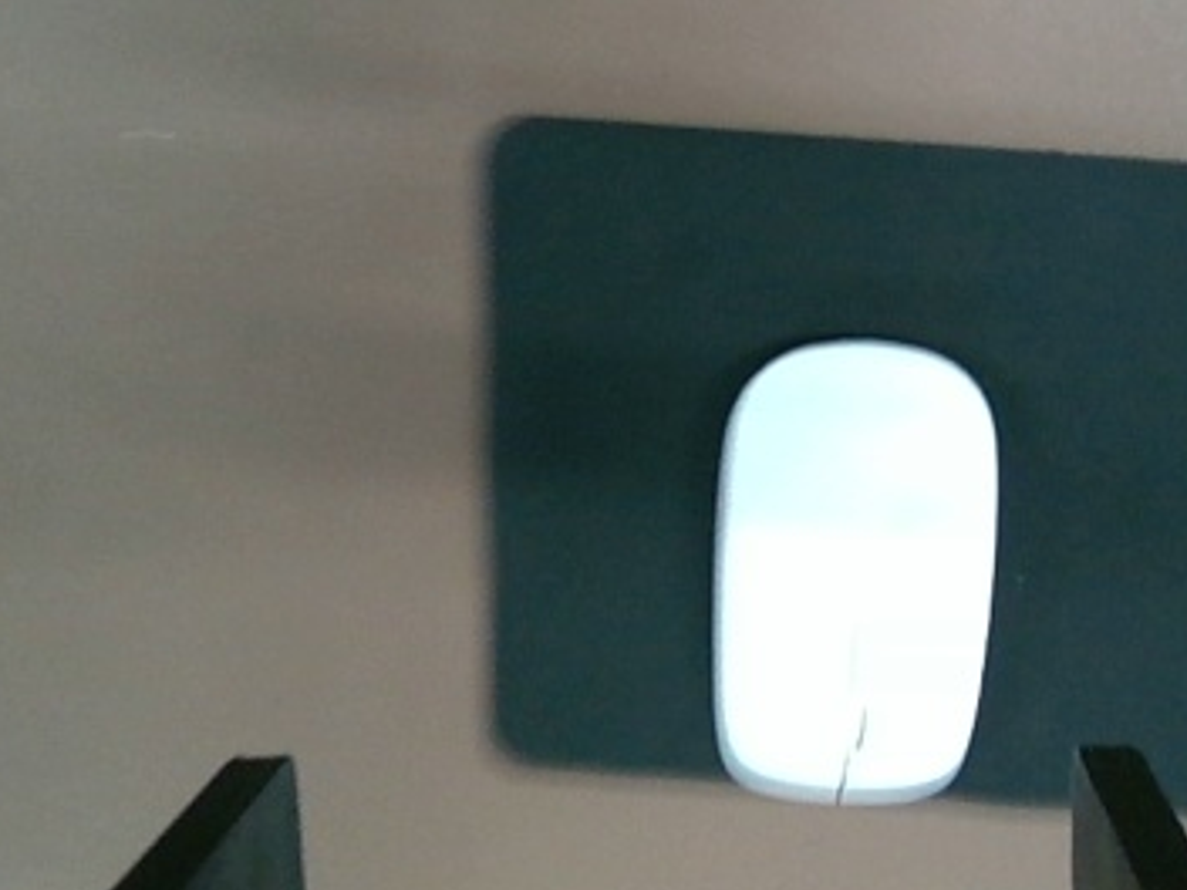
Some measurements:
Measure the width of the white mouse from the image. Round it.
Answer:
6 cm.
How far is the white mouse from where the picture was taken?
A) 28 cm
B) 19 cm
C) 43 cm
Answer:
A
